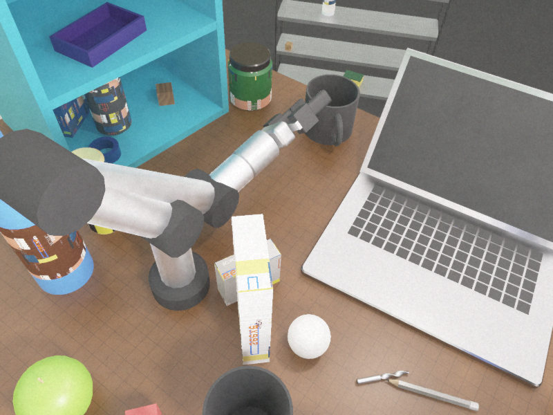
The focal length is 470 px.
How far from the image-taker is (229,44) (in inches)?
102.46

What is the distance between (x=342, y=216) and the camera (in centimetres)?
72.4

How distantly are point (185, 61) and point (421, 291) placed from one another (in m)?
0.574

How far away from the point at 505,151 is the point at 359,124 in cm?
26.7

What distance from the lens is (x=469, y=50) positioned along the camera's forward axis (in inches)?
103.71

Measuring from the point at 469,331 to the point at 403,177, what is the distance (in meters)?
0.259

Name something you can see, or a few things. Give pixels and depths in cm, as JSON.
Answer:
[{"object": "tray", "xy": [97, 32], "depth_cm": 70.1}, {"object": "cube", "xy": [164, 94], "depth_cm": 85.3}, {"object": "jar", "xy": [249, 76], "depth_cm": 82.5}]

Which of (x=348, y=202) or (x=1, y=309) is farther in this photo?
(x=348, y=202)

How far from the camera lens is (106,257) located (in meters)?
0.680

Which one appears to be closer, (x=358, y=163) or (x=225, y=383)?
(x=225, y=383)

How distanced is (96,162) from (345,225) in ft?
1.327

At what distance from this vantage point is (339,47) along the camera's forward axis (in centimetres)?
228.1

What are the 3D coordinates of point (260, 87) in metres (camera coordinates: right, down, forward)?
(-0.029, -0.215, 0.848)

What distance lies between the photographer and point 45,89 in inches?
24.37

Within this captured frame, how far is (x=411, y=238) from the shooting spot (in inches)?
27.60

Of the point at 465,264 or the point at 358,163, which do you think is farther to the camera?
the point at 358,163

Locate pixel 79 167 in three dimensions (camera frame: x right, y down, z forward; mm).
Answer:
(-143, -29, 344)

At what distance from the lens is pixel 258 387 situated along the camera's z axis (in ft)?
1.708
